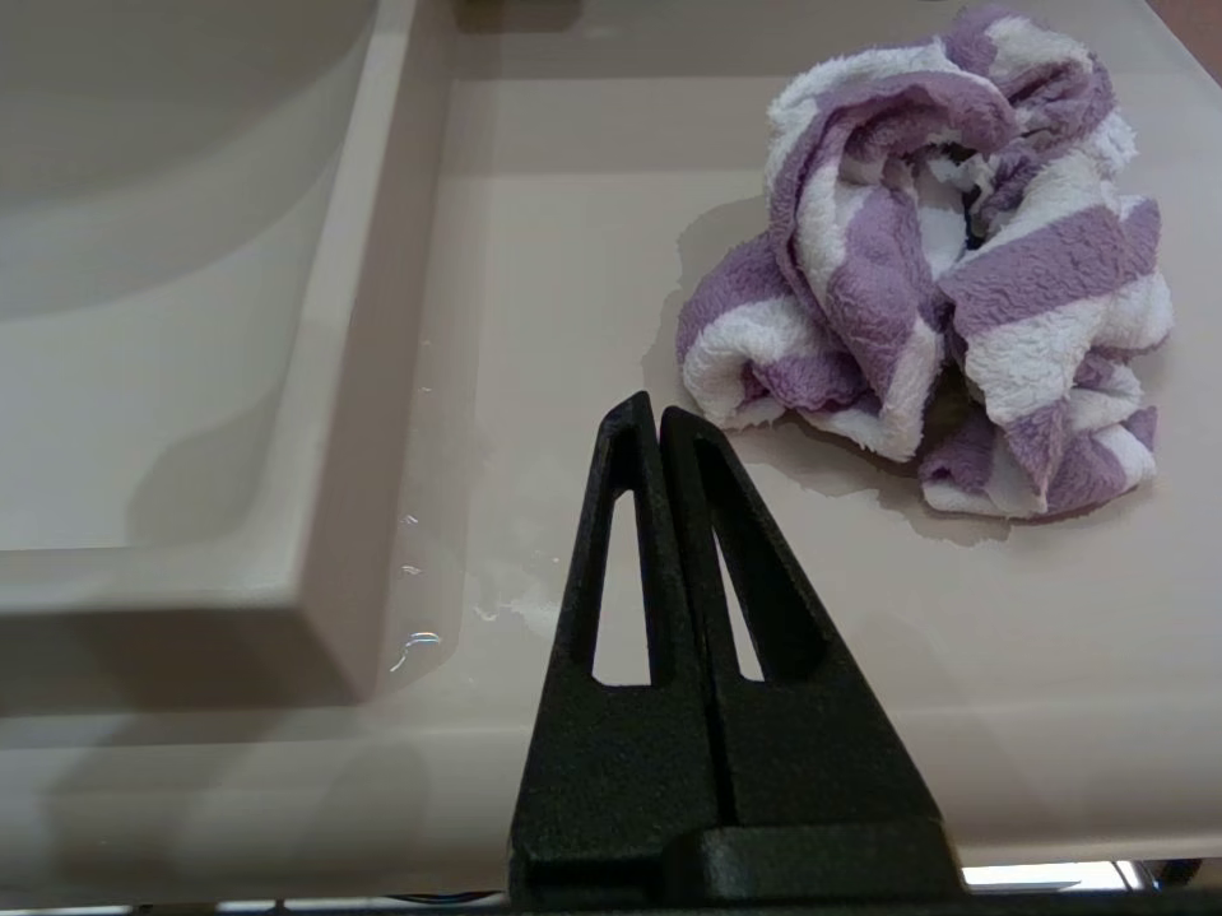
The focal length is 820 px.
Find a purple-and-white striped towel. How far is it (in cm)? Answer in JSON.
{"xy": [1023, 301], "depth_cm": 21.7}
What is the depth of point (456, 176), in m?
0.345
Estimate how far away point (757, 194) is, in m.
0.334
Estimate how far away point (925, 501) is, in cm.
24.7
